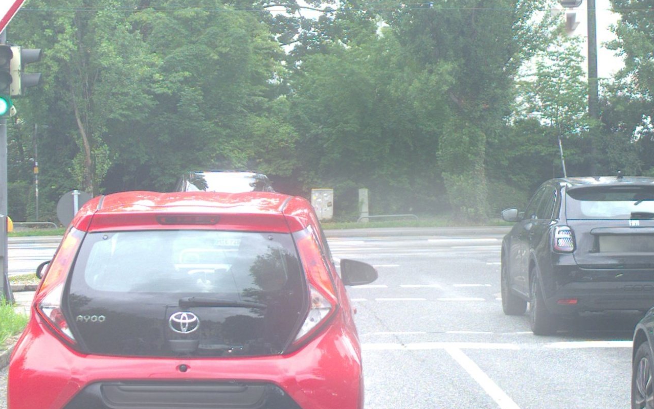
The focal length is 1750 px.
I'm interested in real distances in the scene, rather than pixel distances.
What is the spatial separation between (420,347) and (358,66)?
141 feet

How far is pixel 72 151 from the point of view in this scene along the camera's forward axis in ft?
191

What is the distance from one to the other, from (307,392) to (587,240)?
29.8 feet

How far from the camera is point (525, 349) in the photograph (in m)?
15.7

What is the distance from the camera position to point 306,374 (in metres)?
7.52

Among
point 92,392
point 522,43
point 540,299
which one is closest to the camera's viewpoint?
point 92,392

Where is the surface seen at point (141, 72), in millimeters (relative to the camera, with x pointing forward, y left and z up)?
(50834, 5393, 3819)

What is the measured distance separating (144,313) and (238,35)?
170 ft

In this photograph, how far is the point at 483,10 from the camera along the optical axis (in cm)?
4943

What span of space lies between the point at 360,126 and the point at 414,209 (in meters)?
3.95

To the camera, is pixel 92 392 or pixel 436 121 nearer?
pixel 92 392

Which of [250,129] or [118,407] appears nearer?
[118,407]

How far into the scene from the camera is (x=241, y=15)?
59459mm

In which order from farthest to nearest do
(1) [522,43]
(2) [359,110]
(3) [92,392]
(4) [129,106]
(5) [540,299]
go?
(2) [359,110] → (4) [129,106] → (1) [522,43] → (5) [540,299] → (3) [92,392]

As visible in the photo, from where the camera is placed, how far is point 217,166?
190 feet

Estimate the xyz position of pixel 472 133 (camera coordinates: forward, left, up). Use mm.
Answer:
(51855, -4290, 2096)

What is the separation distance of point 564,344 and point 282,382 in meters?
8.88

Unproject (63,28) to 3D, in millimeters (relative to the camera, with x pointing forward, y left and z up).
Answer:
(56832, 8589, 5681)

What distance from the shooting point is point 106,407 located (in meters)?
7.45

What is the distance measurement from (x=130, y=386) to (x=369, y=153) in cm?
5108

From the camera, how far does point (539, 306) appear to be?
18952mm

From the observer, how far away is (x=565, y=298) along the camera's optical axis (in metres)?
16.1

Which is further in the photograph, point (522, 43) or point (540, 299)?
point (522, 43)
